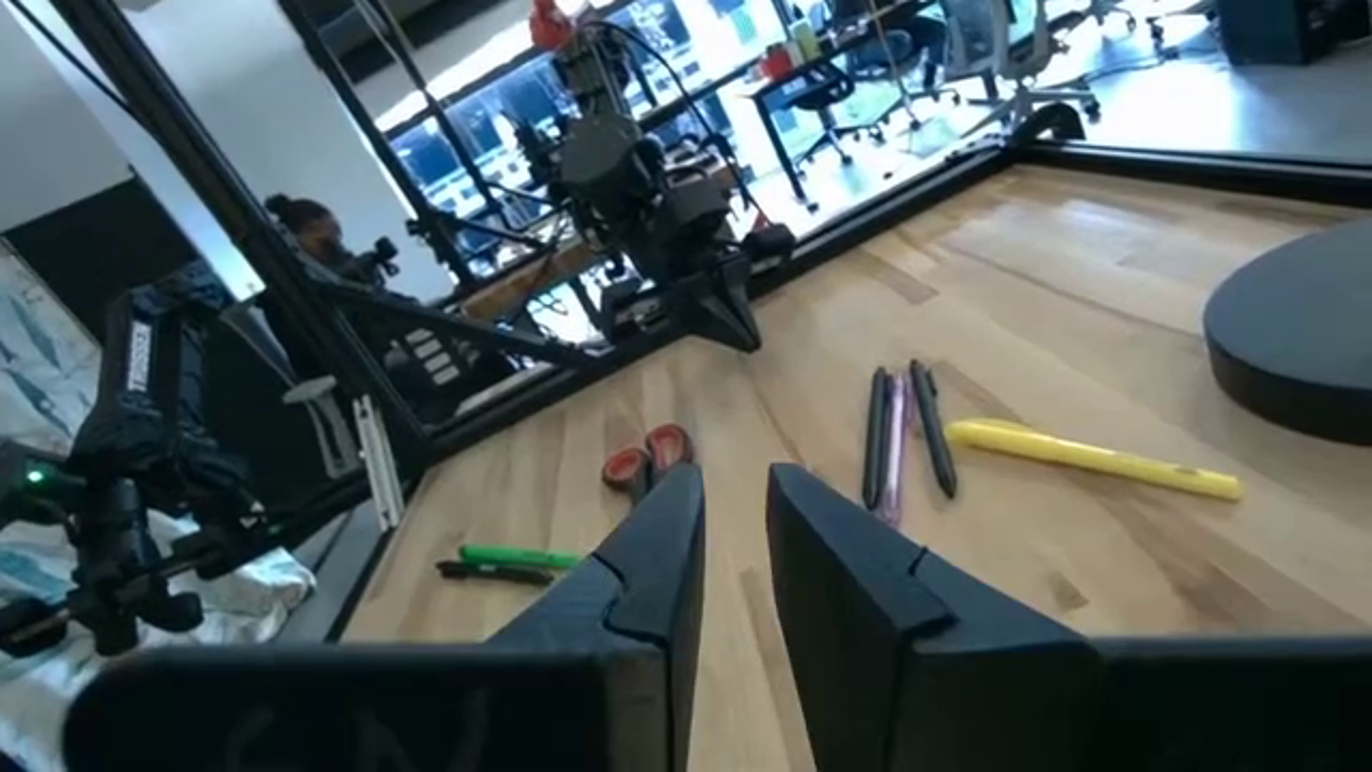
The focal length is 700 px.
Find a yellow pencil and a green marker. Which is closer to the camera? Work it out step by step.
Yellow pencil: at (997, 436), depth: about 36.5 cm
Green marker: at (479, 554), depth: about 52.0 cm
Depths: 36.5 < 52.0
Closer to the camera: yellow pencil
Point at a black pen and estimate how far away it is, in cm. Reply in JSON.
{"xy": [922, 378], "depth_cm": 45.1}
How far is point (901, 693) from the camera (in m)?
0.06
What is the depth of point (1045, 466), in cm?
34.2
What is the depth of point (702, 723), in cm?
30.8
